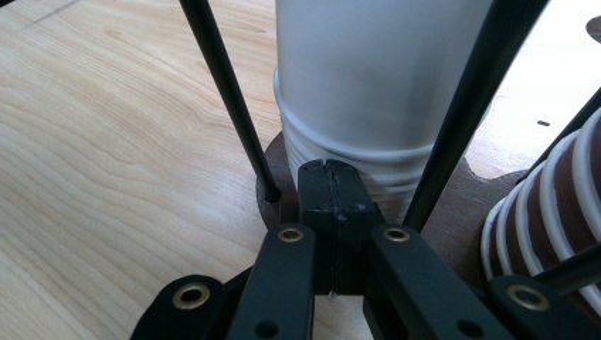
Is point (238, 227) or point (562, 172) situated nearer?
point (562, 172)

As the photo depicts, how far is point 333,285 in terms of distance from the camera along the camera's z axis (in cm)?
8.0

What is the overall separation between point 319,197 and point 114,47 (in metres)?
0.279

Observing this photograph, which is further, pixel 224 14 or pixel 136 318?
pixel 224 14

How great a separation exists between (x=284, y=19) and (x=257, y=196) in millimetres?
94

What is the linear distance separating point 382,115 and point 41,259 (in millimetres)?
184

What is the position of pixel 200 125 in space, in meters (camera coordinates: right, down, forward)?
(-0.066, -0.030, 0.205)

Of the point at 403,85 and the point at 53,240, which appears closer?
the point at 403,85

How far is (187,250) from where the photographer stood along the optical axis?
0.156 metres

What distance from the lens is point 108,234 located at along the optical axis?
16.5 centimetres

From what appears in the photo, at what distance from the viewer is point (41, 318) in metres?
0.143

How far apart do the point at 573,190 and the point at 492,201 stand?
66 mm

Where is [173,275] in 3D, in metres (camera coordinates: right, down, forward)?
(-0.061, 0.051, 0.149)

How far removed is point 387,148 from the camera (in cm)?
8.4

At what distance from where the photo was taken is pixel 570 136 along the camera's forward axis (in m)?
0.095

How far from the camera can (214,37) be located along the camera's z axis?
0.264 feet

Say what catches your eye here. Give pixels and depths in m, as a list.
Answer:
- white cups (376, 70): 0.079 m

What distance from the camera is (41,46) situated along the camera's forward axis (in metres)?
0.283
